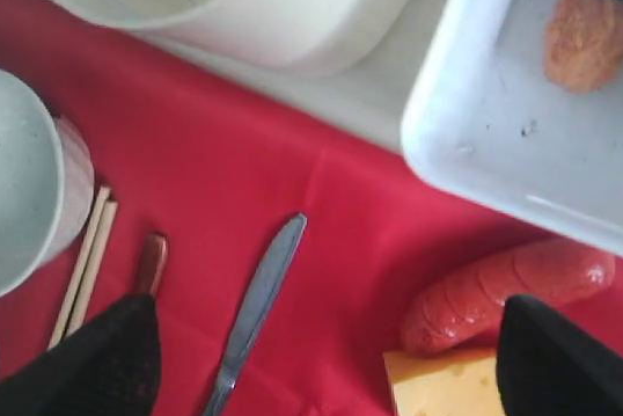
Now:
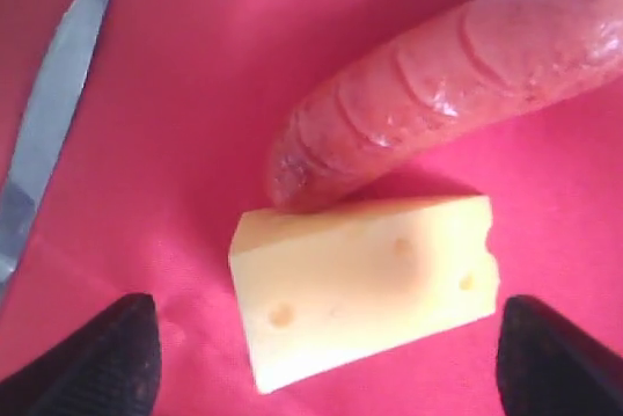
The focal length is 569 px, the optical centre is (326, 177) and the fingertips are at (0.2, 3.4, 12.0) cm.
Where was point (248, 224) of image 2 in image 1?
[393, 362]
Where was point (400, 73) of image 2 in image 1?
[480, 285]
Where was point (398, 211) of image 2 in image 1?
[481, 360]
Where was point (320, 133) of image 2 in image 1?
[436, 313]
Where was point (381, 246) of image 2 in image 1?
[474, 381]
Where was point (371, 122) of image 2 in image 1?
[465, 309]
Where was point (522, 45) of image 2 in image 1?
[546, 277]
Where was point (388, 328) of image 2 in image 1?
out of view
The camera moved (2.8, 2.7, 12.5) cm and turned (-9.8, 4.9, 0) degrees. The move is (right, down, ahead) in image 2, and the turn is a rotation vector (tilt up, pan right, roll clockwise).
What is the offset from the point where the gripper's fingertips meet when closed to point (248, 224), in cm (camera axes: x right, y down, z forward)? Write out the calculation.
Same point in image 1: (393, 362)
Lens distortion: small
Without the rotation = (393, 362) rotated by (9.8, -4.9, 0) degrees = (342, 258)
Parallax in x = 342 - 248 = 94 px
Pixels from centre = 342 - 326 = 16 px
Depth = (focal length * move right - pixels from centre * move ahead) / parallax = (569 * 2.8 - 16 * 12.5) / 94 = (1593.2 - 200) / 94 = 1393.2 / 94 = 14.8 cm
Right of the camera = (x - centre x) * depth / focal length = (248 - 326) * 14.8 / 569 = -2.0 cm
Down from the camera = (y - centre y) * depth / focal length = (224 - 177) * 14.8 / 569 = 1.2 cm
Offset = (right, down, depth) - fingertips = (-2.0, 1.2, 14.8) - (0.2, 3.4, 12.0) = (-2.2, -2.2, 2.8) cm
Between the fingers? no
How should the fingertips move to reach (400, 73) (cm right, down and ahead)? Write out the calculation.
Same point in image 1: (480, 285)
Lens distortion: small
Without the rotation = (480, 285) rotated by (9.8, -4.9, 0) degrees = (427, 185)
Parallax in y = 185 - 73 = 112 px
Pixels from centre = 185 - 177 = 8 px
Depth = (focal length * move down - pixels from centre * move ahead) / parallax = (569 * 2.7 - 8 * 12.5) / 112 = (1536.3 - 100) / 112 = 1436.3 / 112 = 12.8 cm
Right of the camera = (x - centre x) * depth / focal length = (400 - 326) * 12.8 / 569 = 1.7 cm
Down from the camera = (y - centre y) * depth / focal length = (73 - 177) * 12.8 / 569 = -2.3 cm
Offset = (right, down, depth) - fingertips = (1.7, -2.3, 12.8) - (0.2, 3.4, 12.0) = (1.5, -5.7, 0.8) cm
Between the fingers? no
